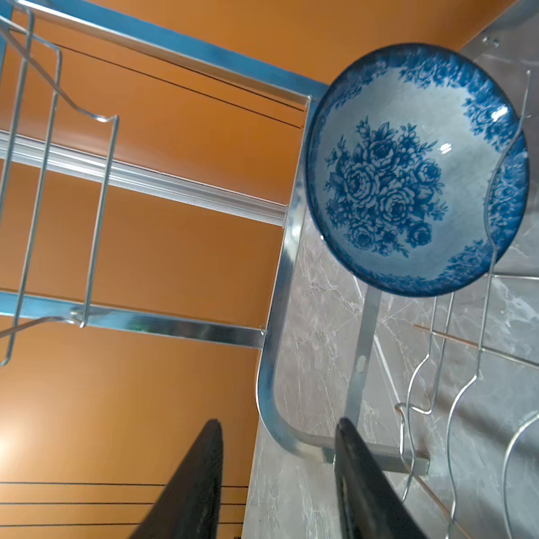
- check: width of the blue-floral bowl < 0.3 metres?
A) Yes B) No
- A)
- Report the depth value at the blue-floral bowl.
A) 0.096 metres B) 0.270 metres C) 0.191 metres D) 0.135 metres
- C)
